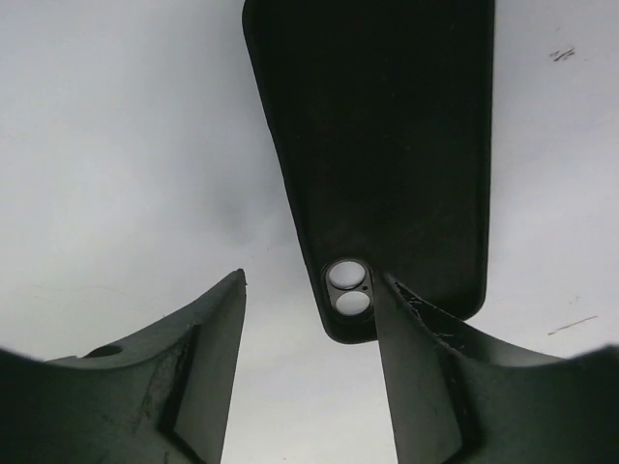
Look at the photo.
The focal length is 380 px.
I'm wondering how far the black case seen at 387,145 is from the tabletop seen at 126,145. ~3.8 inches
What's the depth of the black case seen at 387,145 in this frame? ~5.4 inches
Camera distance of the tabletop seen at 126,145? ~5.5 inches
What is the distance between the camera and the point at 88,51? ~4.9 inches
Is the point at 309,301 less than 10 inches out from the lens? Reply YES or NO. YES
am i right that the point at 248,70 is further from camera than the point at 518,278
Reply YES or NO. NO
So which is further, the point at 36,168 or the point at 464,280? The point at 464,280
